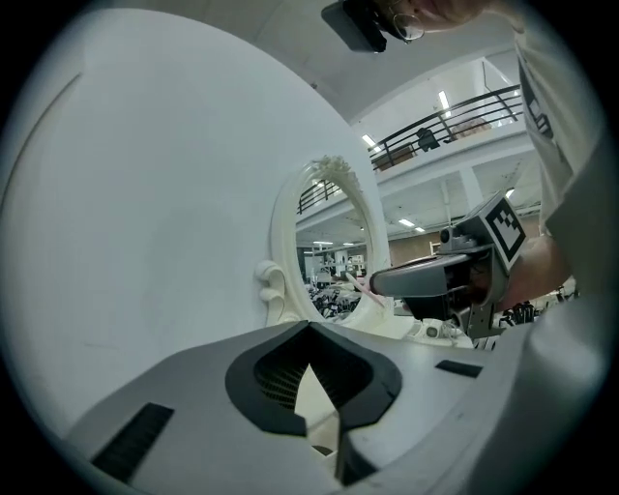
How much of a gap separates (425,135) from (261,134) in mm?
3538

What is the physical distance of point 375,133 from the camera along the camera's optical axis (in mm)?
3419

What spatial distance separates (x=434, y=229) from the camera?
15.503 ft

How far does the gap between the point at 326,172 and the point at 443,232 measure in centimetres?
45.7

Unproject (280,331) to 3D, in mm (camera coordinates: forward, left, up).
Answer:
(91, 20, -57)

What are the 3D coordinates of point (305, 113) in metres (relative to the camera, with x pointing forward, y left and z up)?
(0.560, 0.026, 0.654)

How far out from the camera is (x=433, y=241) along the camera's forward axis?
4.769m

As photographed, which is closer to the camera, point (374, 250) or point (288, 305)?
point (288, 305)

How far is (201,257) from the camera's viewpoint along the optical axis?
0.276m

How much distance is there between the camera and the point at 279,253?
1.157 feet

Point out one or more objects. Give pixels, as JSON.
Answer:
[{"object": "oval mirror", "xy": [334, 252]}]

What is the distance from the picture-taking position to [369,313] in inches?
22.17

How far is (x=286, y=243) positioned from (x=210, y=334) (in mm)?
283

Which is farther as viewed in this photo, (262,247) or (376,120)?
(376,120)

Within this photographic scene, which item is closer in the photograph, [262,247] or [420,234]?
[262,247]

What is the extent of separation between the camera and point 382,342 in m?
0.068

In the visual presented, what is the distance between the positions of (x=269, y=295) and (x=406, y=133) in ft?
13.336

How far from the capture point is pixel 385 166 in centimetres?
267.0
